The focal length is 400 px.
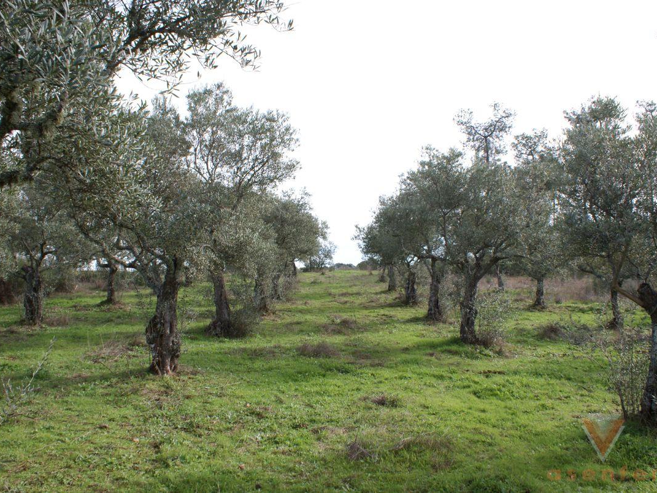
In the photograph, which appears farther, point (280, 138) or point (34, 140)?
point (280, 138)

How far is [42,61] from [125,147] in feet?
5.38

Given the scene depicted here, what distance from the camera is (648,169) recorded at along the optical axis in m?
9.68

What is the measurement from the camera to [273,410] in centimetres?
1078

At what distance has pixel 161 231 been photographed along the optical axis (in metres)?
11.7

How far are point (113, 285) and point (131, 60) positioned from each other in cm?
2752

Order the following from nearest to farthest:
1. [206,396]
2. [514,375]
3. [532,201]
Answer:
[206,396] < [514,375] < [532,201]

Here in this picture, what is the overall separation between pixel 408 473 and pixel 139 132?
24.9 feet

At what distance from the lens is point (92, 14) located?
6.43m

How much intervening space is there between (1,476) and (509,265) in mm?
26838

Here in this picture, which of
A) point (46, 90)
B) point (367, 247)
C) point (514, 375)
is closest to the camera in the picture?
point (46, 90)

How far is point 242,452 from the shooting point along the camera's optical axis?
8429 mm

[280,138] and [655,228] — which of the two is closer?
[655,228]

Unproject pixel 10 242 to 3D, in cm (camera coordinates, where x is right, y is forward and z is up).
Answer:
(-1789, 2329, 24)

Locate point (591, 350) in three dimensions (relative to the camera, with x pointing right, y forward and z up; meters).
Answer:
(6.80, 10.29, -2.68)

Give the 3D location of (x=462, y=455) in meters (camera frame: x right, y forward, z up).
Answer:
(2.68, 8.00, -4.17)

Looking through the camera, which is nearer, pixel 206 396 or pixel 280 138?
pixel 206 396

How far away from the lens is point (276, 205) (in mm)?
27408

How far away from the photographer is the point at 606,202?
996cm

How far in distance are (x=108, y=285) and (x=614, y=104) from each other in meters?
36.1

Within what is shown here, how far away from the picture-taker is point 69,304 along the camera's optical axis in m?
29.9

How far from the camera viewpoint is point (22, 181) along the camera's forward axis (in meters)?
6.22

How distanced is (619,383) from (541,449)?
2.80 meters
